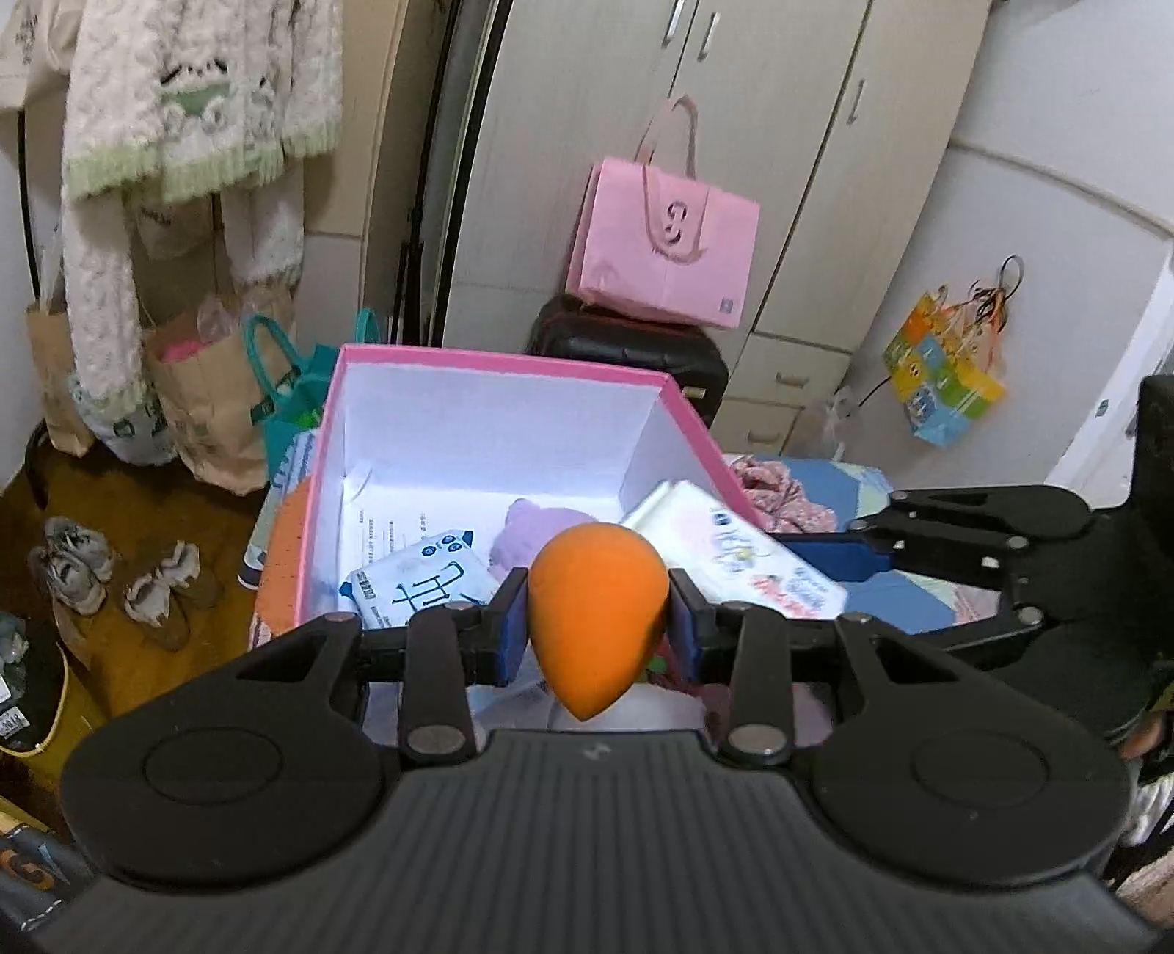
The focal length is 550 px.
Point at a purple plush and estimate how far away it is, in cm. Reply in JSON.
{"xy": [524, 529], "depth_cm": 31.8}
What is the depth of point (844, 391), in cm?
134.1
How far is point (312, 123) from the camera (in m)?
0.710
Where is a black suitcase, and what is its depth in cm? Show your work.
Position in the image: (630, 353)
Endpoints: (540, 310), (727, 386)
Size in the image = √((727 - 540)² + (386 - 310)²) = 202 px
True size ≈ 38.0 cm
Depth = focal length · true size / size in the image = 550 · 38.0 / 202 = 103.5 cm
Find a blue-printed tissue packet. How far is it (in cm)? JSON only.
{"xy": [418, 580], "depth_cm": 25.9}
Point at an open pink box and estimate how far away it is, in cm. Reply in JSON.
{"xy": [506, 362], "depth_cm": 31.5}
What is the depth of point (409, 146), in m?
1.009
